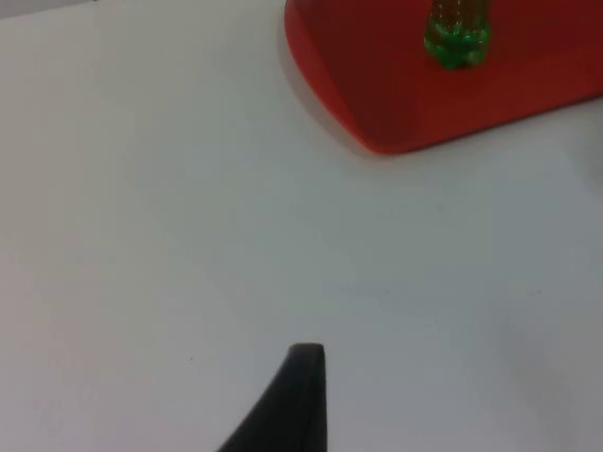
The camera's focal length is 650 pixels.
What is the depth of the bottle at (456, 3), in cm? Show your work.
Physical span: about 4.8 cm
Edge pixels: (434, 2), (490, 5)
Span in the image = sqrt((490 - 434)^2 + (5 - 2)^2) = 56 px
Distance = focal length * physical span / span in the image = 650 * 4.8 / 56 = 55.7 cm
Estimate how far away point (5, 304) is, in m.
0.466
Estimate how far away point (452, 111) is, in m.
0.568
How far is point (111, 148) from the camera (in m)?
0.561
